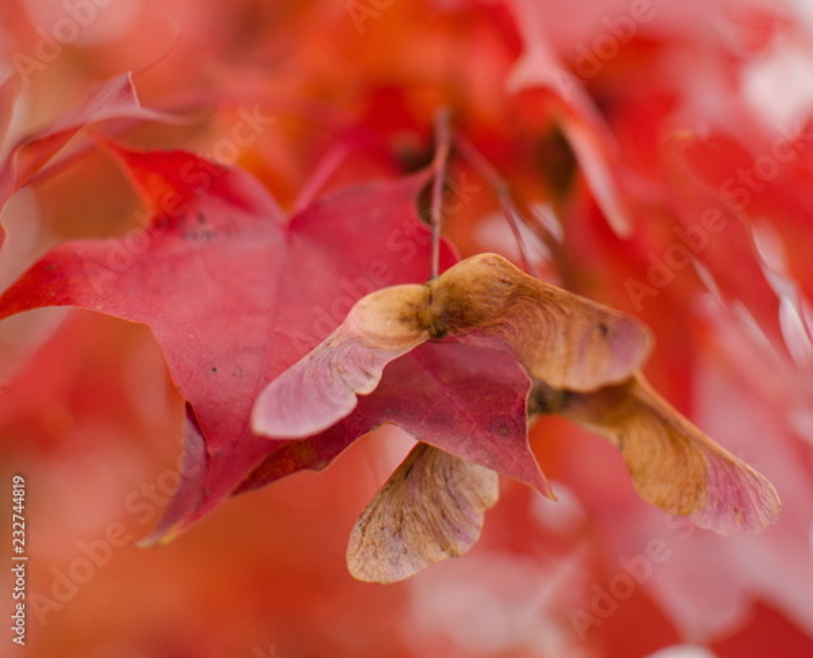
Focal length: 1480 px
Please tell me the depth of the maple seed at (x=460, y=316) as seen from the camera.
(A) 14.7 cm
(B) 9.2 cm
A

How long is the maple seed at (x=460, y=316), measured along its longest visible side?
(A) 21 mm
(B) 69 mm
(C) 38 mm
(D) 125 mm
C

